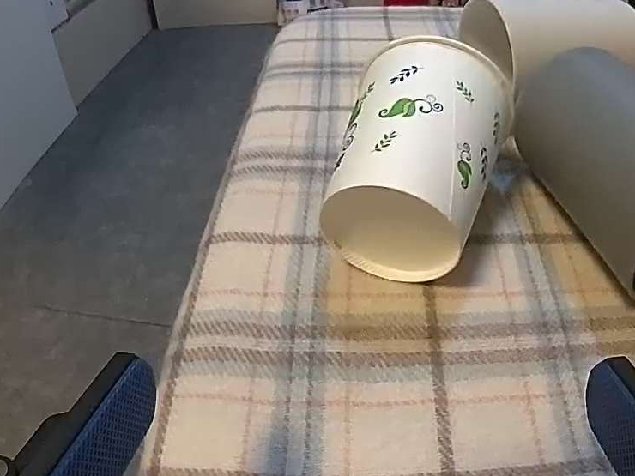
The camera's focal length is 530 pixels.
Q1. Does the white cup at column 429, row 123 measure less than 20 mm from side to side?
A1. Nope.

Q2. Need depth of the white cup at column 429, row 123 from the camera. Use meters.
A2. 0.185 m.

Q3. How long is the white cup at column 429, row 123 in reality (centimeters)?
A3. 10.1 cm.

